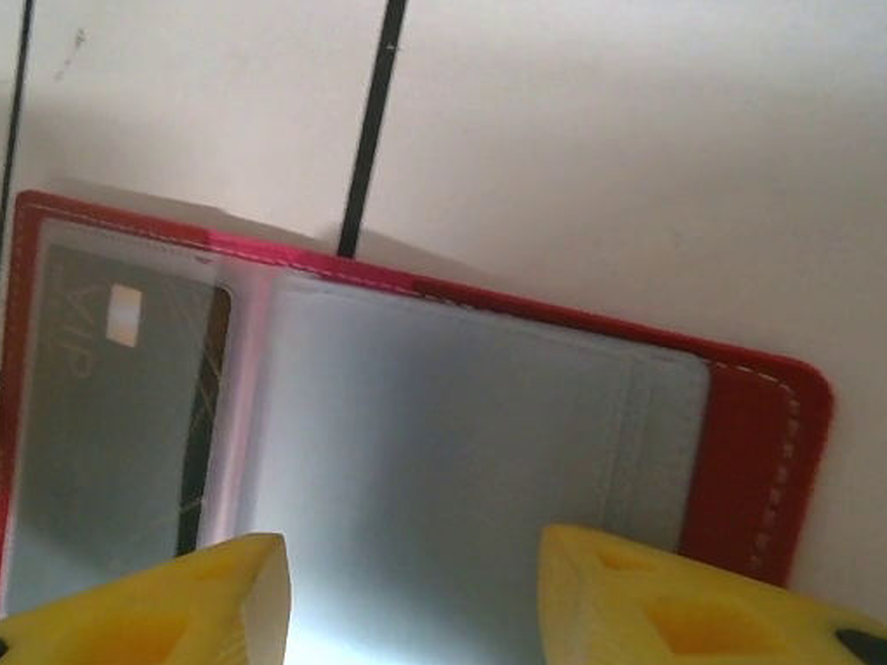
The black VIP credit card: nearer than 20 centimeters to the end effector's fingertips? True or false?
true

